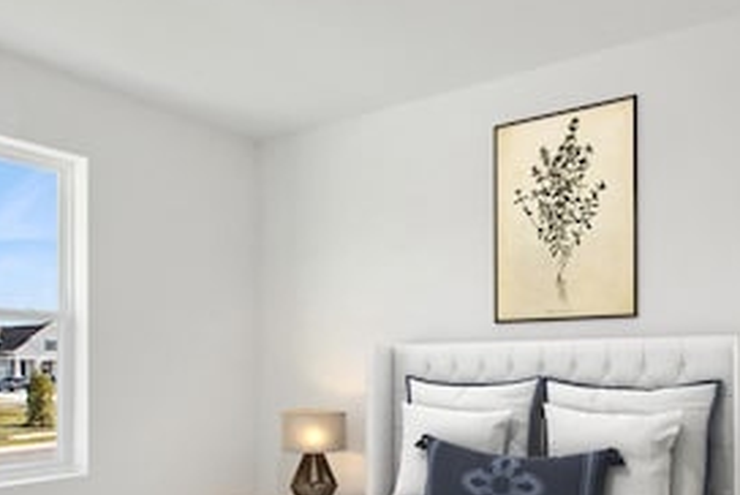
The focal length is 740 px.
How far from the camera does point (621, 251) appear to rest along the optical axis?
295 cm

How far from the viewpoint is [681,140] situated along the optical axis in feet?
9.40

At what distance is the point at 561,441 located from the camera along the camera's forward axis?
256cm

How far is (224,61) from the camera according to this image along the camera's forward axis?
327 centimetres

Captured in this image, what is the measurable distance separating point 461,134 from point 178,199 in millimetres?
1440

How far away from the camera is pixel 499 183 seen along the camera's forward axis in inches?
131

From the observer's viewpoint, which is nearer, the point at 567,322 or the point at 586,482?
the point at 586,482

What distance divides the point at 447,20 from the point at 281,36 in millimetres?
641

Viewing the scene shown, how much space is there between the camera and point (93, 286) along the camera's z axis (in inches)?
134

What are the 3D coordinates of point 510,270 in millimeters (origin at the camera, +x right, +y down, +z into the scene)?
(617, 116, 3240)

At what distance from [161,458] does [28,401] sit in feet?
2.21

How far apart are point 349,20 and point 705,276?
1.62 meters

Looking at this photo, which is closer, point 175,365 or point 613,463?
point 613,463

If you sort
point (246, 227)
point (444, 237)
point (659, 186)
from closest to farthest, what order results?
1. point (659, 186)
2. point (444, 237)
3. point (246, 227)

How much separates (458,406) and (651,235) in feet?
3.33

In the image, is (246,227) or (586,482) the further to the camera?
(246,227)

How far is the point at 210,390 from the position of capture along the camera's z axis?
3.86m

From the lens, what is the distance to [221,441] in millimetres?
3872

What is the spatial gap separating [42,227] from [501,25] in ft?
6.99

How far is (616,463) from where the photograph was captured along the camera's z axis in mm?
2387

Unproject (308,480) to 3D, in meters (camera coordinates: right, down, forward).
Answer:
(-0.28, 1.09, 3.35)

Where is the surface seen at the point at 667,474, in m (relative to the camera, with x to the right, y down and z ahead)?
(1.00, 0.76, 2.35)

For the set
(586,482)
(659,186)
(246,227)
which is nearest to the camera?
(586,482)
